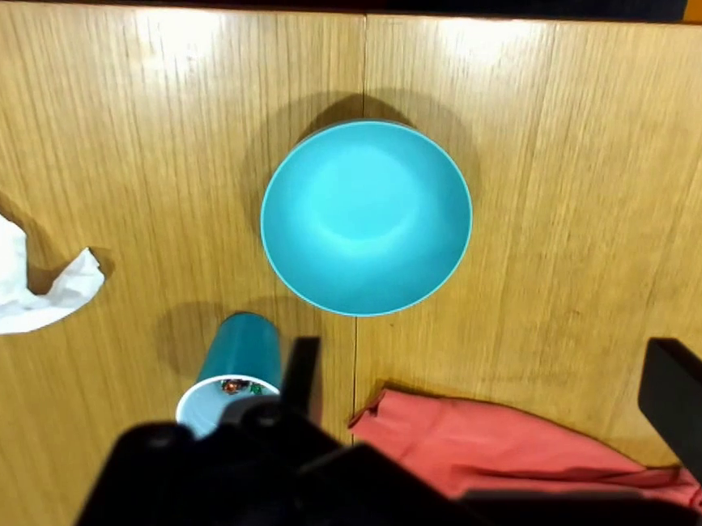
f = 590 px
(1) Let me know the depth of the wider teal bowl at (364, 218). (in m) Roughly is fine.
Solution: about 0.56 m
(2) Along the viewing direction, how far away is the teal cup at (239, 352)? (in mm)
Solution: about 549 mm
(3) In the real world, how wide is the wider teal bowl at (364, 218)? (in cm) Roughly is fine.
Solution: about 18 cm
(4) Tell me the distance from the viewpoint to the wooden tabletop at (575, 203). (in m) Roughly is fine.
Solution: about 0.58 m
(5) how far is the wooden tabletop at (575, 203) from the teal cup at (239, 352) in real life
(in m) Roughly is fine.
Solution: about 0.35 m
